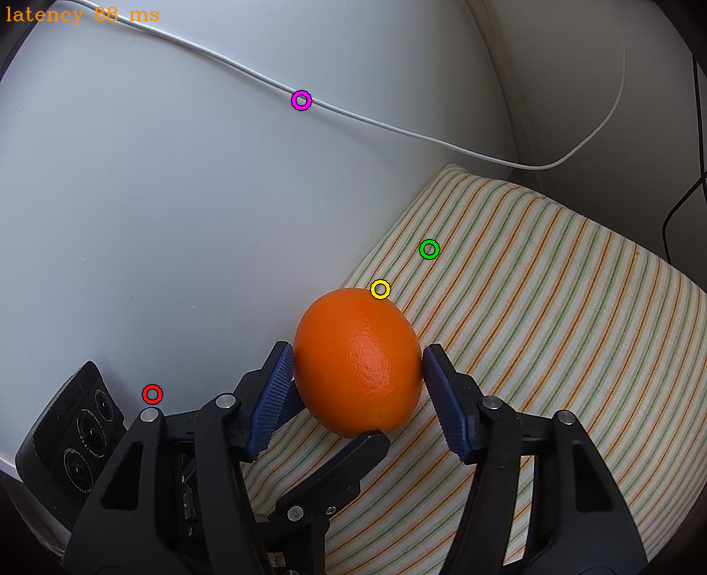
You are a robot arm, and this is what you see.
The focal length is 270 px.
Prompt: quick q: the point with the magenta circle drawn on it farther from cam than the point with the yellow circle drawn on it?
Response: no

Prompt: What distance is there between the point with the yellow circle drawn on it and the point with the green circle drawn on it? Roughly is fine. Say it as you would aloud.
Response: four centimetres

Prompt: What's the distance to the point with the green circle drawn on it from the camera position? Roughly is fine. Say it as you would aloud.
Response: sixteen centimetres

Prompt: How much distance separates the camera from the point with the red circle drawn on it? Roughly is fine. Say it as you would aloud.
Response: thirteen centimetres

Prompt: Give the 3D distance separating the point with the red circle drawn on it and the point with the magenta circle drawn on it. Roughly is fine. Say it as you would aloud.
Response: twenty centimetres

